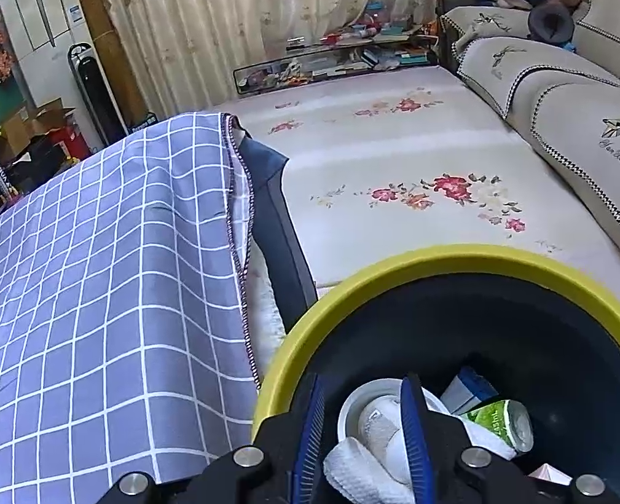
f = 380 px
Judging by eye, the spot at (x=461, y=314) is 0.25 m from the camera.
Taking depth into account, the spot at (x=494, y=128) and the spot at (x=413, y=43) are 1.09 m apart.
Of the spot at (x=352, y=82) and the spot at (x=494, y=128), the one sitting further away is the spot at (x=352, y=82).
The spot at (x=498, y=284) appears at a camera distance of 0.23 m.
Relative to the camera, the spot at (x=359, y=326) sits at a depth of 0.24 m.
From the viewpoint of this photo, the spot at (x=413, y=43) is 2.03 m away.
In this image, the depth of the spot at (x=294, y=8) is roughly 2.22 m.
